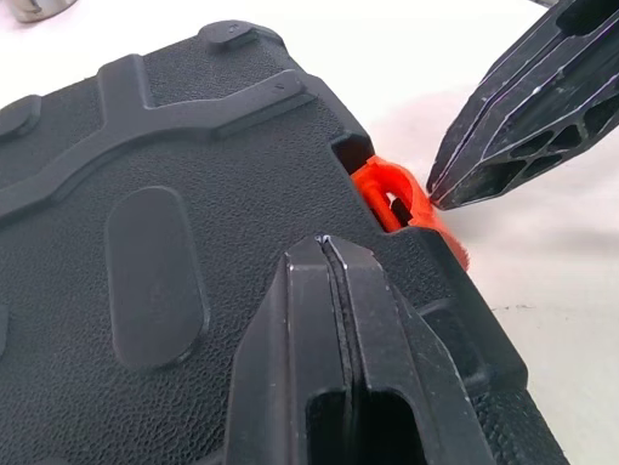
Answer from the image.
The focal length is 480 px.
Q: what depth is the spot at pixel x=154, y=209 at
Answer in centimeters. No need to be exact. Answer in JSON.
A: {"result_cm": 14}
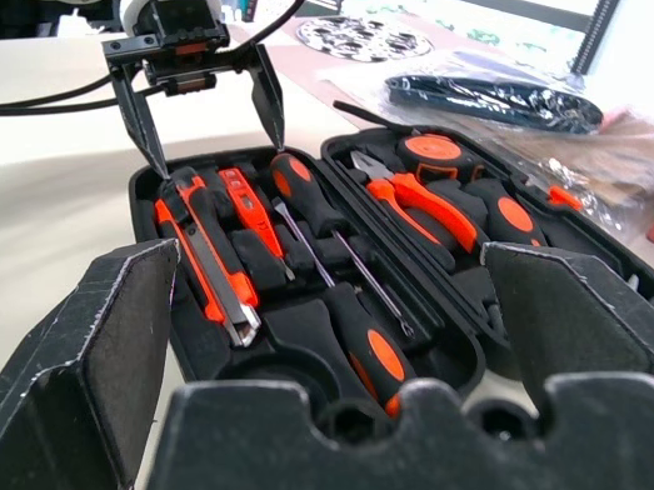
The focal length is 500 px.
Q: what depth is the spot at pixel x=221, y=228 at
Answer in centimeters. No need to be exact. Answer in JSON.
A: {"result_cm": 33}
